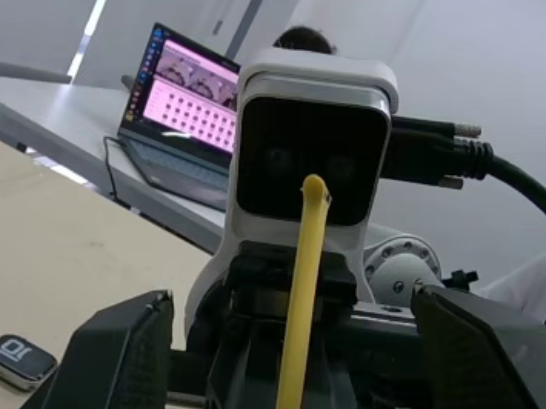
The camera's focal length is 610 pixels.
Prompt: What's the range from the camera to the spot at pixel (162, 363)?
Response: 9.0 cm

Prompt: What's the range from the camera to the spot at pixel (219, 309)?
Response: 18.3 cm

Prompt: What's the range from the camera to the spot at pixel (125, 194)?
Response: 104.2 cm

Prompt: What's the range from the camera to the spot at pixel (465, 142)?
Response: 18.4 cm

Prompt: What's the range from the camera to the spot at pixel (77, 163)?
Response: 107.4 cm

